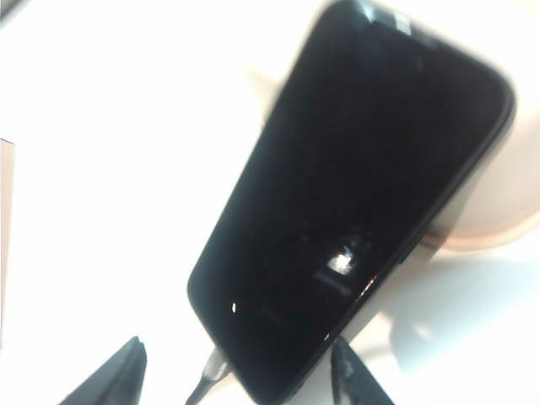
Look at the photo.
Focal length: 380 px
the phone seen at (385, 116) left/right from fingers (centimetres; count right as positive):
4.4
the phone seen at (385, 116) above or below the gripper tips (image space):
above
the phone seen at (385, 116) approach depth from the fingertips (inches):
2.4
